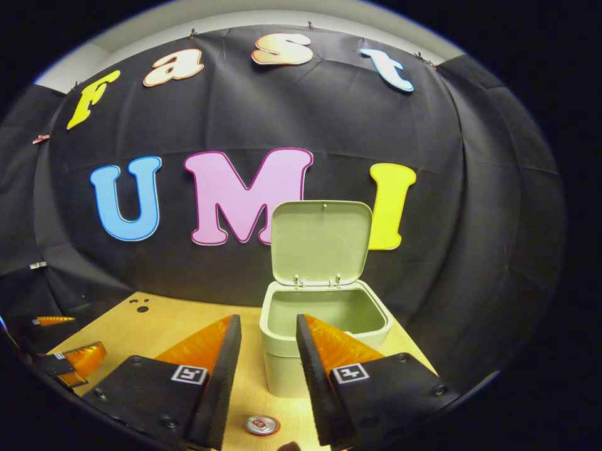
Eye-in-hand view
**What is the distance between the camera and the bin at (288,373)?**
0.225 m

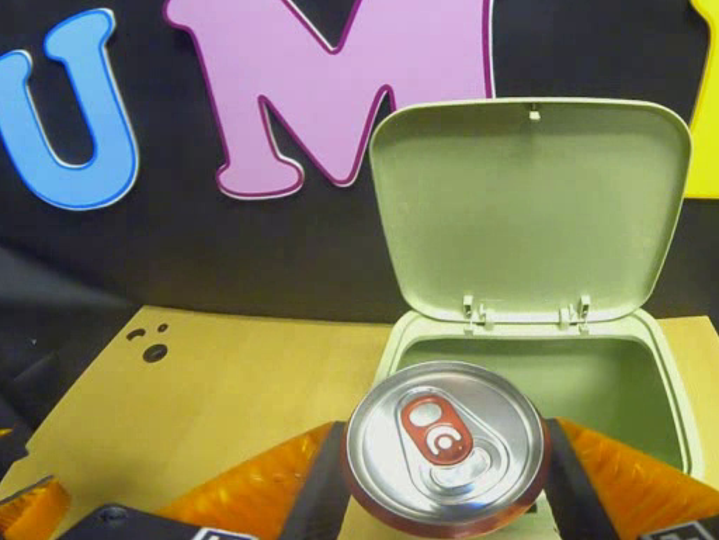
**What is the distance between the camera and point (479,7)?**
0.313 m

